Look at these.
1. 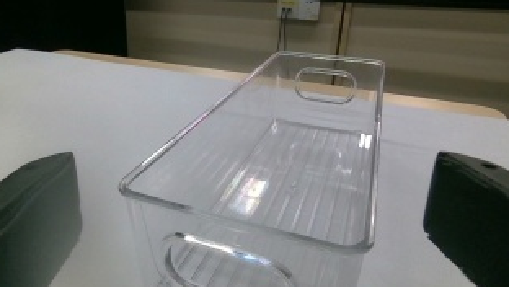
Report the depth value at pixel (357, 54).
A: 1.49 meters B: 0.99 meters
A

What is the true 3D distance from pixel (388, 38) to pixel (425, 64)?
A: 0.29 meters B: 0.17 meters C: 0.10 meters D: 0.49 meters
B

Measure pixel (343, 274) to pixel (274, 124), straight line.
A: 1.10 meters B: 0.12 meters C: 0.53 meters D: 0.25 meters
D

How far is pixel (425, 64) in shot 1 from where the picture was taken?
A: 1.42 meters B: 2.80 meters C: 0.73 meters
A

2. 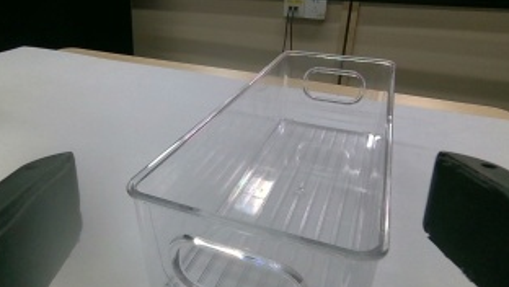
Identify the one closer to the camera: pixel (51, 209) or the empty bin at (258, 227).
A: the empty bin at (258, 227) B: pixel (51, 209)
B

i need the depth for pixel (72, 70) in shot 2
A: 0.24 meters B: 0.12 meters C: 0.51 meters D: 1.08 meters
C

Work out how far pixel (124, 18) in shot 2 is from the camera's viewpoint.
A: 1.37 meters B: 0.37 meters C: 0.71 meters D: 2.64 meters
A

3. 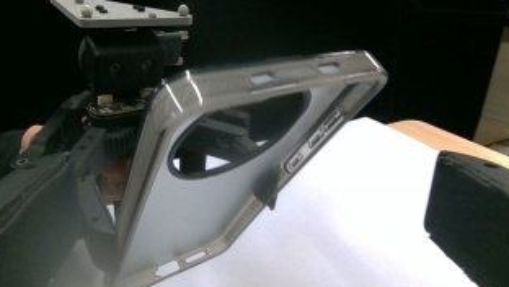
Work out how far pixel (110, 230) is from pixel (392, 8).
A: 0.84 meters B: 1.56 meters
B

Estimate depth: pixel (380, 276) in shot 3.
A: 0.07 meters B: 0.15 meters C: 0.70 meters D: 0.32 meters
D

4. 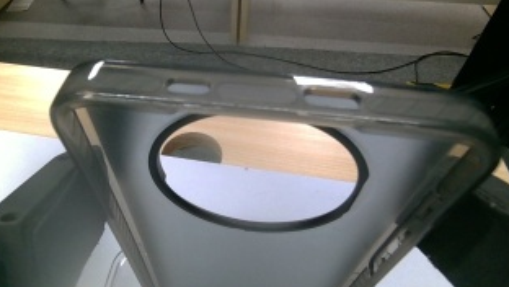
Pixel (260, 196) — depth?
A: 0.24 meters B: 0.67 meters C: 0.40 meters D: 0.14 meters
A

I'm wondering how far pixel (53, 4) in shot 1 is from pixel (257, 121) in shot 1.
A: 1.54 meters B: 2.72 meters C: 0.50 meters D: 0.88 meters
A

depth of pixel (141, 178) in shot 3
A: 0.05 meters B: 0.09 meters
B

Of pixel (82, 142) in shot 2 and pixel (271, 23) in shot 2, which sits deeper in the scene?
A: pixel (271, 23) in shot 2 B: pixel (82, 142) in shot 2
A

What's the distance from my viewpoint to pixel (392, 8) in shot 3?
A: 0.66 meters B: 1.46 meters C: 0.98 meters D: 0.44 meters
B

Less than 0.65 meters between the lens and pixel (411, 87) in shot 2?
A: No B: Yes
A

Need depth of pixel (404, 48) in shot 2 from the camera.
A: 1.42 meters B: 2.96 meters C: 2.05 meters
A

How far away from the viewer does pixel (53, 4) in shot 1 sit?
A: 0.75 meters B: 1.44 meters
B

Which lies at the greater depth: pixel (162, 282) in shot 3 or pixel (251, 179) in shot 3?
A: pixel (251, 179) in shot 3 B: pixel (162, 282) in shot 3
B

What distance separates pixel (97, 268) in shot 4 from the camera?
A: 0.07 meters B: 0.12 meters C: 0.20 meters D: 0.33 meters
C

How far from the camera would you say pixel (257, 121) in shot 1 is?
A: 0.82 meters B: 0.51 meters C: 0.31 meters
C

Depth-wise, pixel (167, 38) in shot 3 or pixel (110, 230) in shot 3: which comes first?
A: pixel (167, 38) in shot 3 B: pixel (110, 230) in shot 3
B

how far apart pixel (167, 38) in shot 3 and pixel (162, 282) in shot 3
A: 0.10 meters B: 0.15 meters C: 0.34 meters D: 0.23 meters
D

